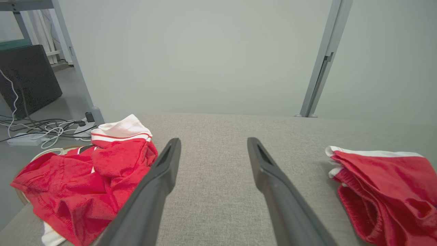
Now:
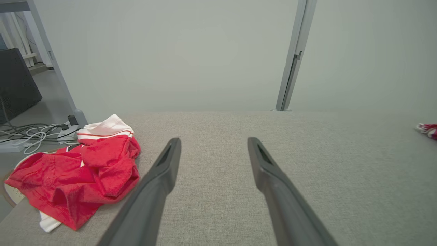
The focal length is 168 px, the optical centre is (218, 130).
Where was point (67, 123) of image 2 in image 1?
[84, 119]
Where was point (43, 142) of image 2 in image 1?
[60, 137]
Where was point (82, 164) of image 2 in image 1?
[93, 171]
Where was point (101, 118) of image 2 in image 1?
[119, 115]
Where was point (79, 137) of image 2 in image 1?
[93, 137]
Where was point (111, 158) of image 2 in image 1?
[126, 167]
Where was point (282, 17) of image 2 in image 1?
[313, 15]
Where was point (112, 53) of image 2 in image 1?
[132, 50]
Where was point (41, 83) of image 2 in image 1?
[63, 79]
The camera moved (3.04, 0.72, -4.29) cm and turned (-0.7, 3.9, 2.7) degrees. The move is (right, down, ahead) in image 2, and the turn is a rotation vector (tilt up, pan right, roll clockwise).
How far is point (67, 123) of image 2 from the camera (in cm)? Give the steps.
Match in image 1: (84, 119)
Lens distortion: too large to triangulate
Depth by eye ≈ 109.7 cm
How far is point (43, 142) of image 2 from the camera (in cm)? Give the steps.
Match in image 1: (60, 137)
Lens distortion: too large to triangulate
Depth by eye ≈ 94.8 cm
